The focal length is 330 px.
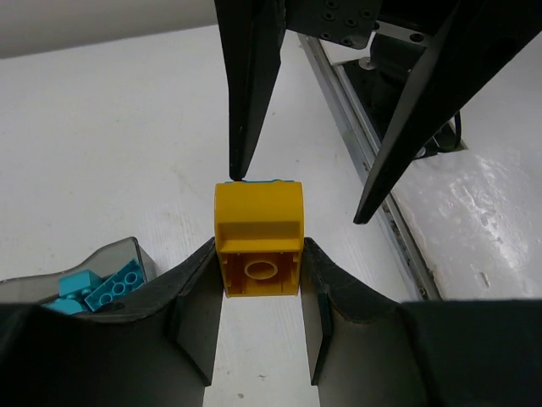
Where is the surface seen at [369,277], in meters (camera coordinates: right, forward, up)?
(0.111, 0.382, -0.080)

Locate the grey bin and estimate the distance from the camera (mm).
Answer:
(128, 249), 342 mm

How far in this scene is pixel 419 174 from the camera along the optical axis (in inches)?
17.44

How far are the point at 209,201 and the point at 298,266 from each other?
308 mm

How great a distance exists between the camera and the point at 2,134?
46.6 centimetres

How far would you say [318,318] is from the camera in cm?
8.4

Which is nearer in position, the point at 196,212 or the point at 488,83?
the point at 196,212

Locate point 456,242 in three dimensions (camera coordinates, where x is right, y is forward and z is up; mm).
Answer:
(223, 402, -41)

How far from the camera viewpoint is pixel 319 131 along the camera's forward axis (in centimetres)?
47.5

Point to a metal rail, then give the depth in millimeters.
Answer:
[354, 134], 472 millimeters

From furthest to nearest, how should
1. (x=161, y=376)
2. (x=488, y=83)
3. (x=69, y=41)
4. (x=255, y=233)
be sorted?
(x=69, y=41)
(x=488, y=83)
(x=255, y=233)
(x=161, y=376)

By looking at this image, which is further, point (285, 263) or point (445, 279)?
point (445, 279)

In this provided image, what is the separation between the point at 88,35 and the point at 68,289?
1.551 feet

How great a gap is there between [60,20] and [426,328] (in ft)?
2.345

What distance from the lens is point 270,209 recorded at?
0.119m

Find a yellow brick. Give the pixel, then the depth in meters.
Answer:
(256,230), 0.121 meters

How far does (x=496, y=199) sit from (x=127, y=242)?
450mm

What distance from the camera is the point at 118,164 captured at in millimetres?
447

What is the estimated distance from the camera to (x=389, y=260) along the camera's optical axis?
0.391m

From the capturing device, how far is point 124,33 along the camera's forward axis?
1.949ft
